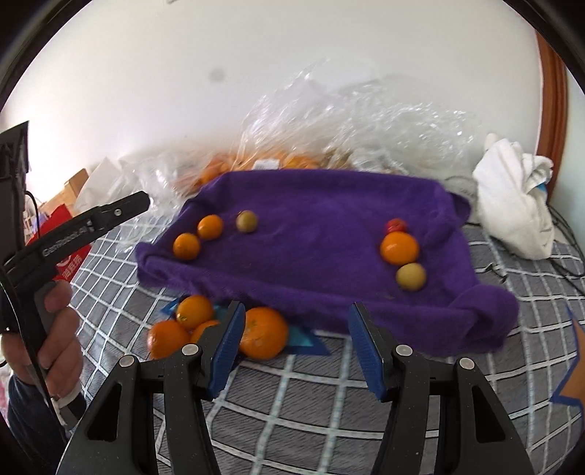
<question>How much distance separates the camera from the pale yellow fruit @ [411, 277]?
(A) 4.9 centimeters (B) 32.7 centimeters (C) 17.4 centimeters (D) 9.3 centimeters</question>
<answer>C</answer>
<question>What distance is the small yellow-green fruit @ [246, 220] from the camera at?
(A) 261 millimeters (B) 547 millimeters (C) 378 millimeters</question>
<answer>A</answer>
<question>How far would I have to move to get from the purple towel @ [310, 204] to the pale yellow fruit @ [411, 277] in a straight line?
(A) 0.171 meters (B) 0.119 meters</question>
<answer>A</answer>
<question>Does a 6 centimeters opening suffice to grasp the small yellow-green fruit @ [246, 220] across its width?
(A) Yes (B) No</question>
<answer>A</answer>
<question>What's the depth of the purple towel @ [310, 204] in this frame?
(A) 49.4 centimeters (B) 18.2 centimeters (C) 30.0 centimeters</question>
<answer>C</answer>
